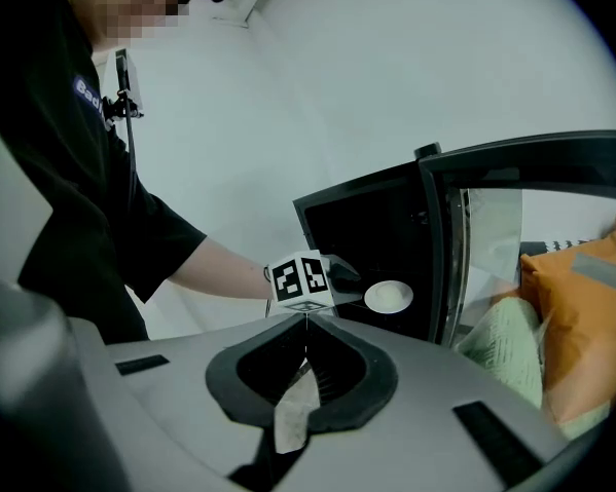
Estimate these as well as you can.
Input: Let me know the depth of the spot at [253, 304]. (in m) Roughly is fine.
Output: Estimated at 0.74 m.
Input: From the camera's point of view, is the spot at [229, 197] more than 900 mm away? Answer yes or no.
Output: no
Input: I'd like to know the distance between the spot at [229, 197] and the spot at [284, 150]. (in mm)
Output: I'd say 420 mm.
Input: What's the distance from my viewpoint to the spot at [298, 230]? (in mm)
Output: 865 mm from the camera.
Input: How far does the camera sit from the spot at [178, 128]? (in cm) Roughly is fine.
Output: 47 cm.
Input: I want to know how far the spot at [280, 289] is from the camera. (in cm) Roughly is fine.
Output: It's about 23 cm away.
